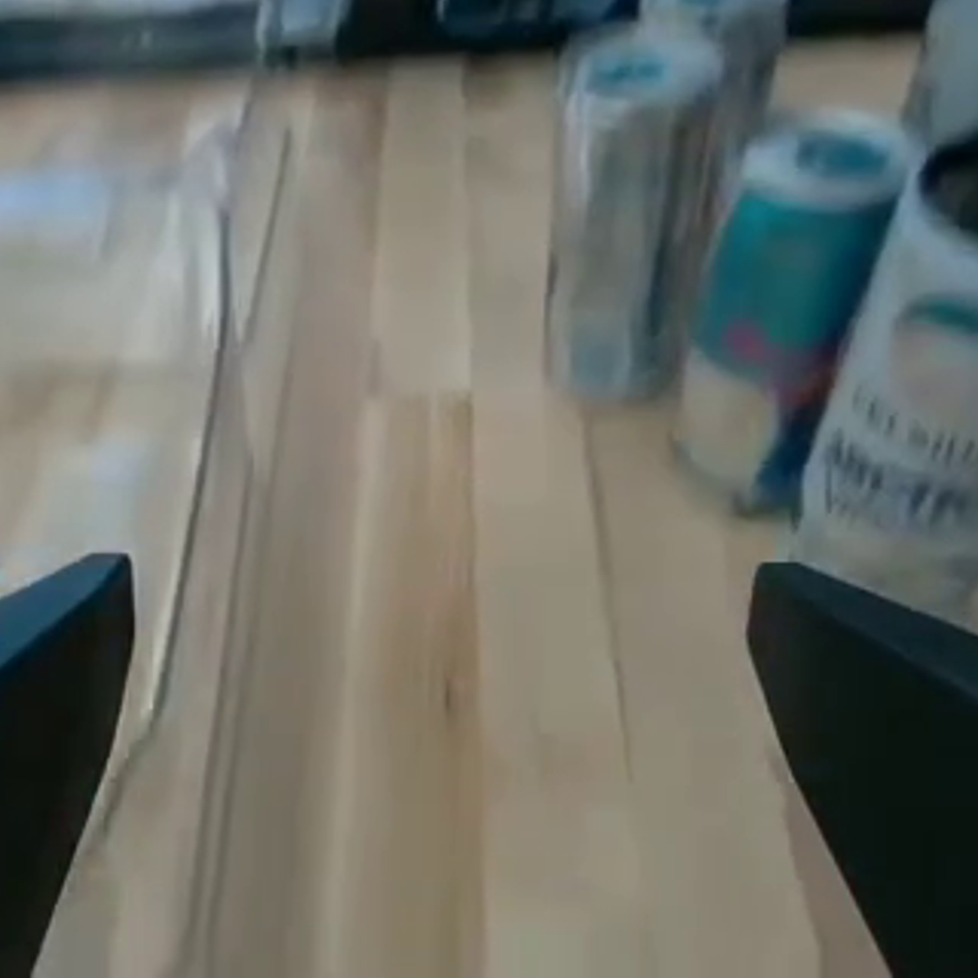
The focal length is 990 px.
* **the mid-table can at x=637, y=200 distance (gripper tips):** 26.0 centimeters
